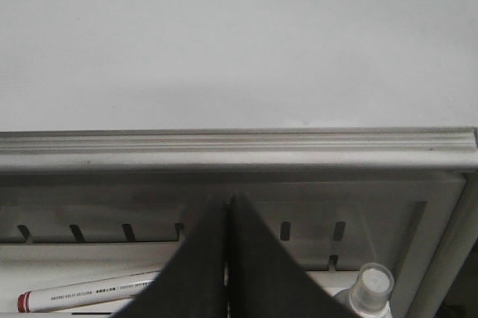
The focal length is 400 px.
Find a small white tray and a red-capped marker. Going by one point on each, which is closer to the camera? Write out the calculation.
Small white tray: at (80, 261), depth ≈ 32.4 cm
Red-capped marker: at (89, 293), depth ≈ 29.3 cm
Compare the depths: 29.3 < 32.4
Closer to the camera: red-capped marker
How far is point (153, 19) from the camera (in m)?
0.21
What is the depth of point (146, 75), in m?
0.21
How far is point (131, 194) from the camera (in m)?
0.24
